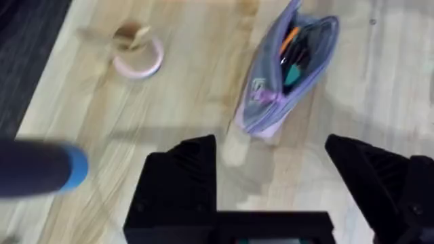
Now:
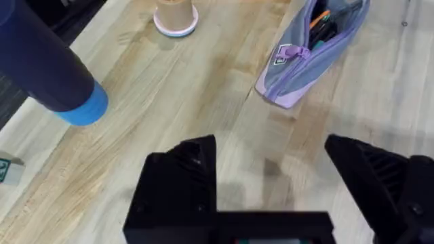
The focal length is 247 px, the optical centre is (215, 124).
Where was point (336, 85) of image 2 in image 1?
[311, 103]
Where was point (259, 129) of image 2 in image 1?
[243, 162]
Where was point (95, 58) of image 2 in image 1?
[61, 114]
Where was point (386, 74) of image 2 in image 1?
[357, 83]
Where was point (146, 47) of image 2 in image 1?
[113, 93]
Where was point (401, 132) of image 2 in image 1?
[372, 141]
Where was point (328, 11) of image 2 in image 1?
[297, 29]
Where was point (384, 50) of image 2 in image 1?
[354, 56]
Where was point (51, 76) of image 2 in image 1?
[25, 181]
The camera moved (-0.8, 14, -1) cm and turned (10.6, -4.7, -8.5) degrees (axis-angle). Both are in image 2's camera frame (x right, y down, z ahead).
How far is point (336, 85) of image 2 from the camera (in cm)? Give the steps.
Match in image 1: (311, 103)
Lens distortion: small
Without the rotation = (311, 103) rotated by (-10.6, 4.7, 8.5) degrees = (335, 165)
Parallax in y = 165 - 85 = 80 px
Pixels from centre = 165 - 124 = 41 px
Depth = (focal length · move down - pixels from centre · move ahead) / parallax = (247 · 14 - 41 · (-1)) / 80 = (3458 - (-41)) / 80 = 3499 / 80 = 43.7 cm
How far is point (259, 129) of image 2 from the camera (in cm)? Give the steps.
Match in image 1: (243, 162)
Lens distortion: small
Without the rotation = (243, 162) rotated by (-10.6, 4.7, 8.5) degrees = (256, 217)
Parallax in y = 217 - 129 = 88 px
Pixels from centre = 217 - 124 = 93 px
Depth = (focal length · move down - pixels from centre · move ahead) / parallax = (247 · 14 - 93 · (-1)) / 88 = (3458 - (-93)) / 88 = 3551 / 88 = 40.4 cm
